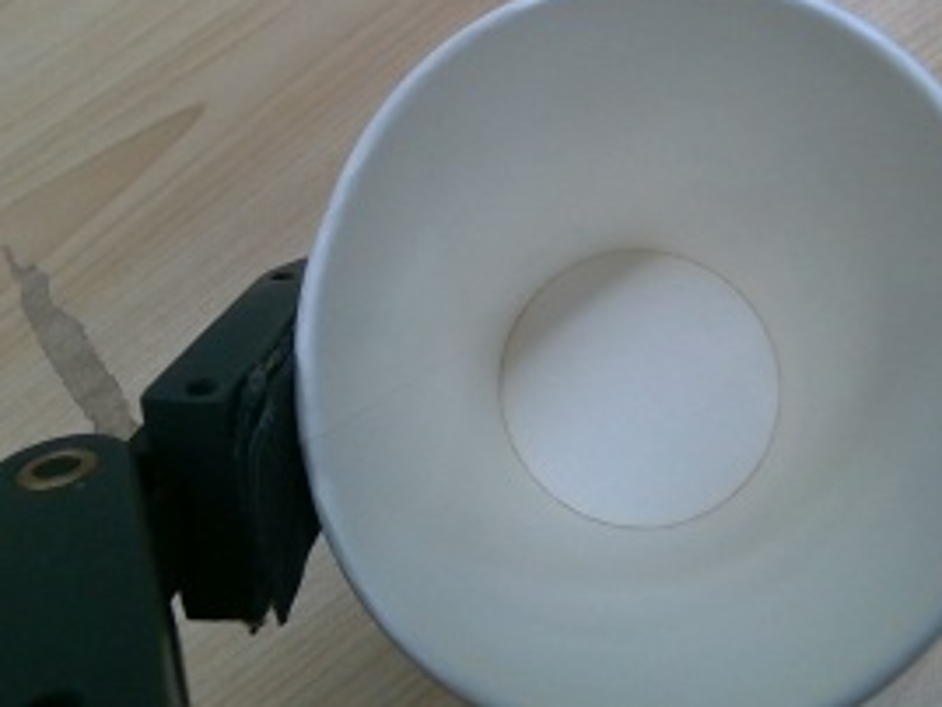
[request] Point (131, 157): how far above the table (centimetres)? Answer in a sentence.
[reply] Relative to the table, the height of point (131, 157) is 0.0 cm.
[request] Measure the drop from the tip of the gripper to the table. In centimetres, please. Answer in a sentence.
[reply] The tool tip's height over the table is 4.4 cm.
